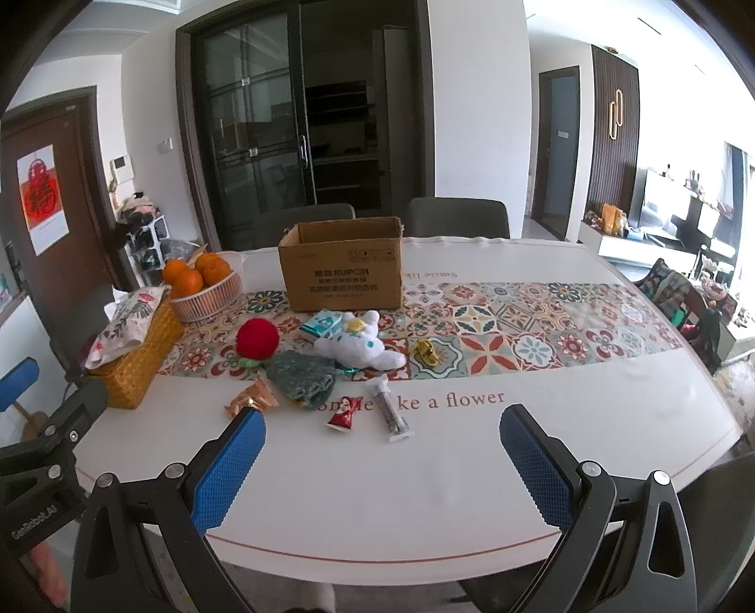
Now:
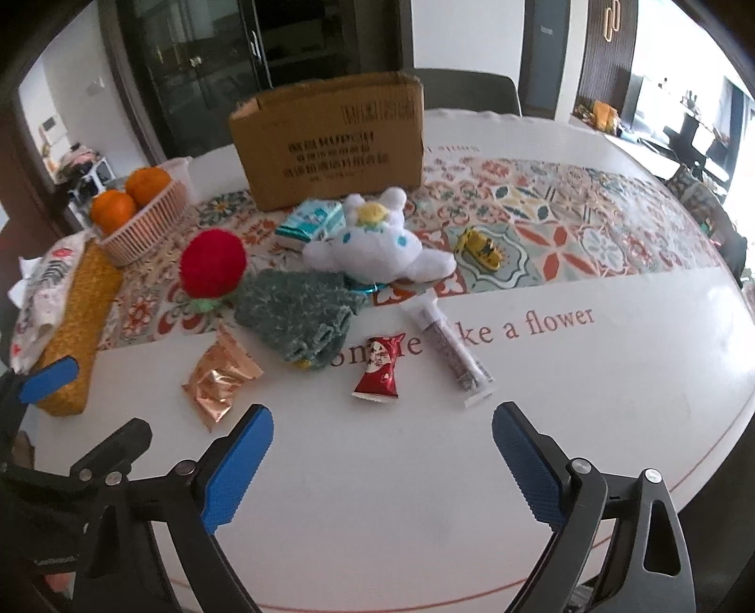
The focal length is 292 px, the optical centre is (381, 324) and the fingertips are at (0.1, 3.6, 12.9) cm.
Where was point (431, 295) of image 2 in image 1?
[384, 378]
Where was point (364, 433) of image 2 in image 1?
[328, 446]
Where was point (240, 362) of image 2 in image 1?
[266, 396]
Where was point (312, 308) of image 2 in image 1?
[312, 375]
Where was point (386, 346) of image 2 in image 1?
[350, 401]
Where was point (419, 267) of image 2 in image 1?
[379, 361]
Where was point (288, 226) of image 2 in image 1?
[308, 325]
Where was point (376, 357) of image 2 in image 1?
[343, 406]
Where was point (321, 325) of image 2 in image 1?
[314, 382]
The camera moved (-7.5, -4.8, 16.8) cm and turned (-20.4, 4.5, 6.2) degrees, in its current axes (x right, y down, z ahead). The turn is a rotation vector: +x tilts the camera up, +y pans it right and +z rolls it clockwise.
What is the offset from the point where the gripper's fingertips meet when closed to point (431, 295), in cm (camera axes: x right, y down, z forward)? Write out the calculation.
In image 1: (384, 378)
Lens distortion: small
Without the rotation = (384, 378) rotated by (20.4, -4.5, -6.2) degrees = (361, 274)
Parallax in x = 361 − 431 = -70 px
Pixels from centre = 361 − 381 = -20 px
Depth = (focal length × move right − pixels from centre × move ahead) ÷ parallax = (292 × (-7.5) − (-20) × 16.8) ÷ (-70) = (-2190 − (-336)) ÷ (-70) = -1854 ÷ (-70) = 26.5 cm
Right of the camera = (x − centre x) × depth ÷ focal length = (431 − 381) × 26.5 ÷ 292 = 4.5 cm
Down from the camera = (y − centre y) × depth ÷ focal length = (295 − 324) × 26.5 ÷ 292 = -2.6 cm
From the fingertips = (right, down, depth) − fingertips = (4.5, -2.6, 26.5) − (0.1, 3.6, 12.9) = (4.4, -6.2, 13.6) cm
Would closing now pinch that exact spot? no
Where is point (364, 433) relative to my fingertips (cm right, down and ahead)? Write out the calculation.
In image 1: (328, 446)
Lens distortion: too large to triangulate
Depth ≈ 21.3 cm
Right of the camera ≈ -1.4 cm
Down from the camera ≈ 8.4 cm
From the fingertips = (right, down, depth) − fingertips = (-1.4, 8.4, 21.3) − (0.1, 3.6, 12.9) = (-1.5, 4.8, 8.4) cm
Would closing now pinch that exact spot? no
